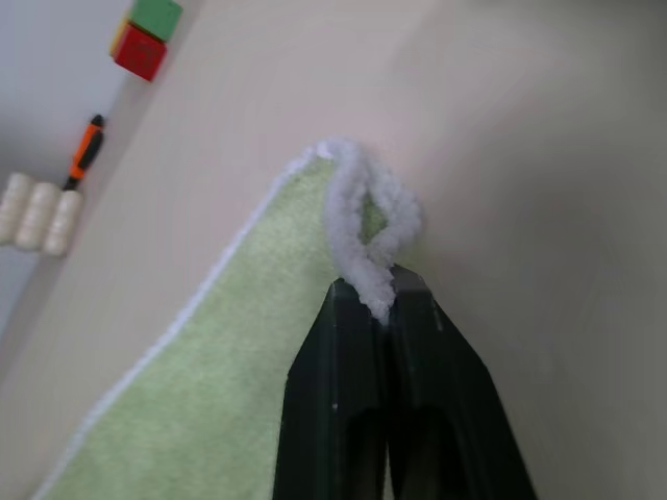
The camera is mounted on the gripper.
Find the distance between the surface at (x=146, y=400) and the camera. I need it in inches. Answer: 7.2 in
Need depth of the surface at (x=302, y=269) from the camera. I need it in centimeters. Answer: 12.7 cm
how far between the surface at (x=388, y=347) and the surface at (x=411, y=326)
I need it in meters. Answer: 0.006 m
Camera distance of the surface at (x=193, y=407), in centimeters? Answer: 15.7 cm
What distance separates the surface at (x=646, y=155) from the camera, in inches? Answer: 3.3 in
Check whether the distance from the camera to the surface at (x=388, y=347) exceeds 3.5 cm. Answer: Yes
